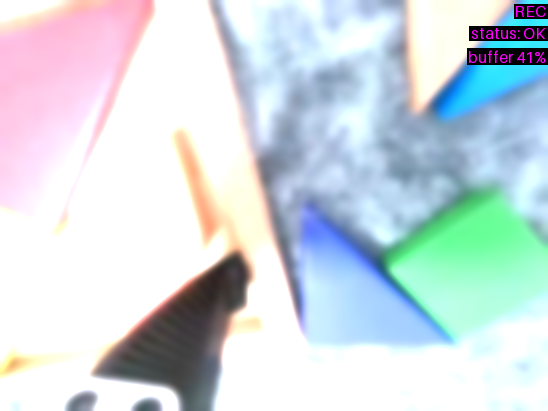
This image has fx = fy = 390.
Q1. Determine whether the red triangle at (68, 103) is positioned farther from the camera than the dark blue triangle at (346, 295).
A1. No.

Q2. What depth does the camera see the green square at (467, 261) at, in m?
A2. About 0.107 m from the camera.

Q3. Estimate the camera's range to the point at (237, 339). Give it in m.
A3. Roughly 0.122 m.

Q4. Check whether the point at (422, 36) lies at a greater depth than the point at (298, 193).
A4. No.

